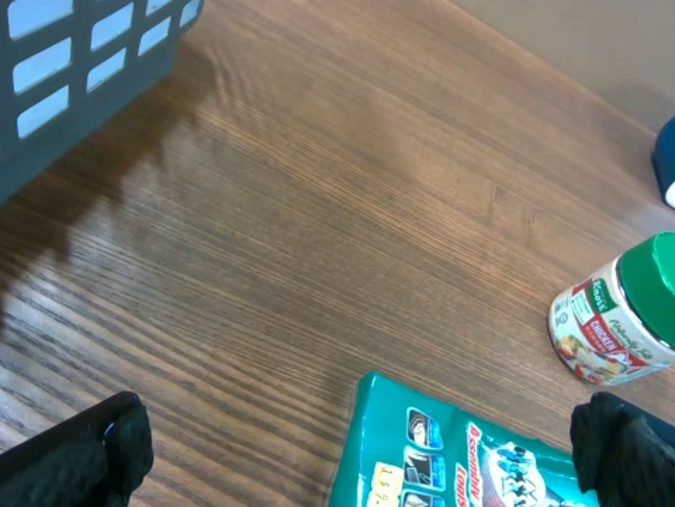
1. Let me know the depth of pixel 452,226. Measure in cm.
About 31.5 centimetres.
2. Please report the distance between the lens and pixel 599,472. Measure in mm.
About 88 millimetres.
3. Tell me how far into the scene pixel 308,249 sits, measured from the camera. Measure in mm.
About 260 millimetres.
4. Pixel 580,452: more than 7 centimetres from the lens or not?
Yes.
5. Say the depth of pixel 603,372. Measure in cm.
About 26.2 centimetres.
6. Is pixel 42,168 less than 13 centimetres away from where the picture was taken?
No.
